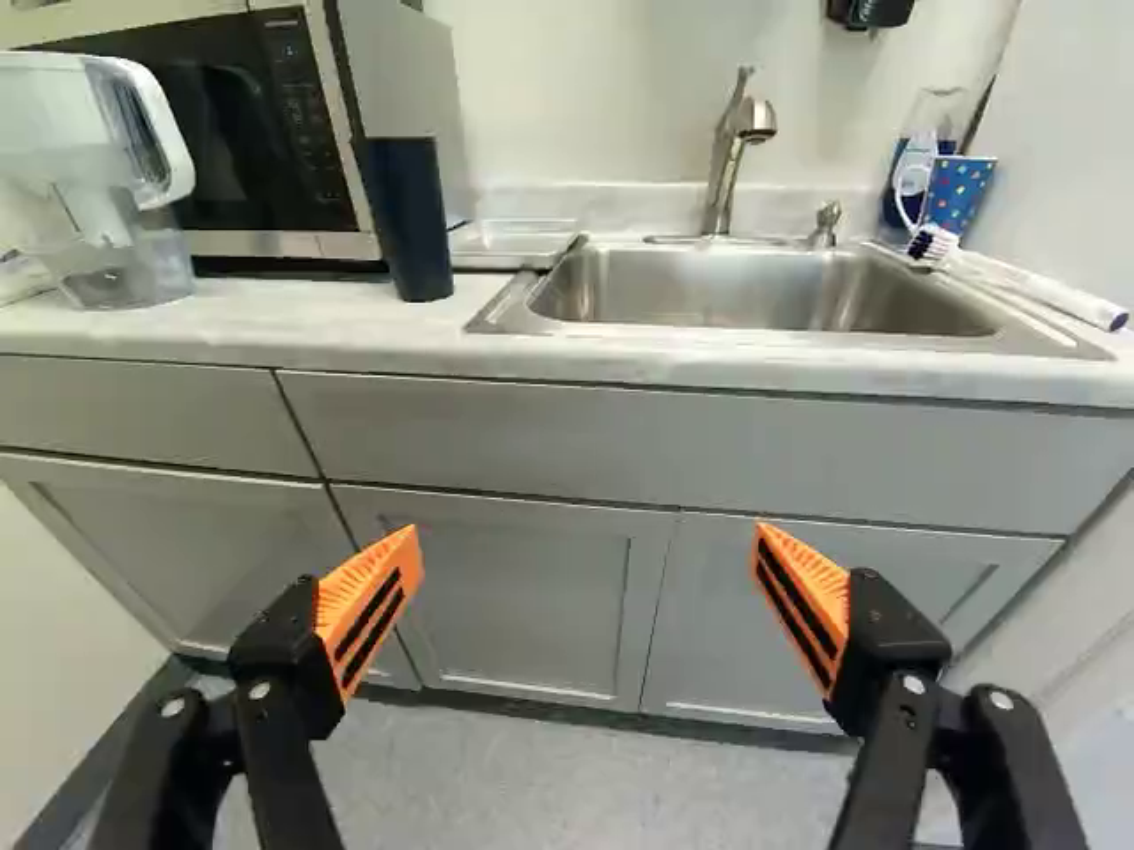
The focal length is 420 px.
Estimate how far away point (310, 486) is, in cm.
51.6
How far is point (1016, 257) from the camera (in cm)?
56.4
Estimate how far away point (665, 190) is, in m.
0.781
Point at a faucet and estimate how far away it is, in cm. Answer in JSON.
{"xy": [746, 124], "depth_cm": 50.1}
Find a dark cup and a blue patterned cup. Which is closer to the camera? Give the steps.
Dark cup: pixel (403, 176), depth ≈ 41.8 cm
Blue patterned cup: pixel (959, 181), depth ≈ 59.9 cm
Depths: 41.8 < 59.9
Answer: dark cup
